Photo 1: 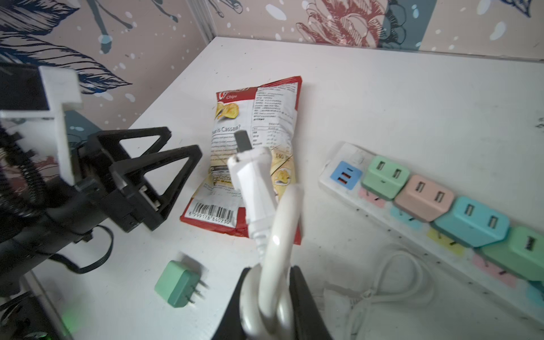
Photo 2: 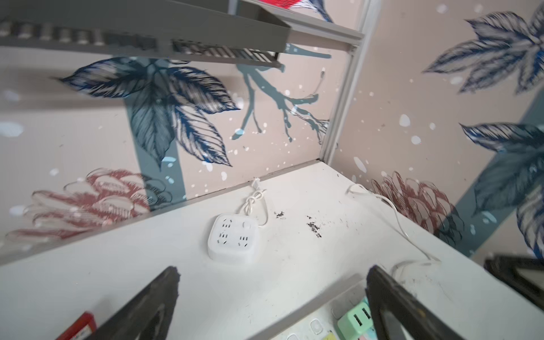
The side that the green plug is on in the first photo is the left.
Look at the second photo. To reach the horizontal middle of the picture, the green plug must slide left.
